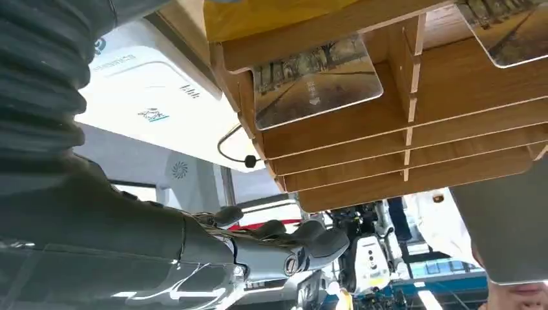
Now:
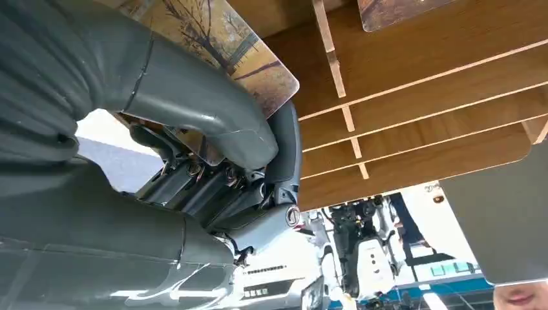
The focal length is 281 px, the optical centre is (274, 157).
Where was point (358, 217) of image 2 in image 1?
[357, 214]
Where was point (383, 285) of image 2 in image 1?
[380, 281]
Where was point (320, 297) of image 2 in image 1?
[315, 291]
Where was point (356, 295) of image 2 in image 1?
[353, 290]
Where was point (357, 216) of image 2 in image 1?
[356, 213]
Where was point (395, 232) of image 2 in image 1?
[393, 229]
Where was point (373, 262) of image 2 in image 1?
[371, 258]
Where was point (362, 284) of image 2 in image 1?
[359, 279]
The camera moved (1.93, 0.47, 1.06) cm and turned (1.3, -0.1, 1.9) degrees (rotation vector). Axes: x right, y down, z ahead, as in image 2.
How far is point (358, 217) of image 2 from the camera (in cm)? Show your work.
In image 1: (357, 214)
Lens distortion: small
Corrected for the turn = (357, 214) rotated by (-1.3, 0.1, -1.9) degrees = (360, 218)
Shift in x = 360 - 358 = 2 px, too small to triangulate
Depth by eye ~ 212.7 cm
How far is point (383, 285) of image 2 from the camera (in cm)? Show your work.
In image 1: (380, 281)
Lens distortion: small
Corrected for the turn = (380, 281) rotated by (-1.3, 0.1, -1.9) degrees = (386, 285)
Shift in x = 386 - 383 = 3 px, too small to triangulate
Depth by eye ~ 191.2 cm
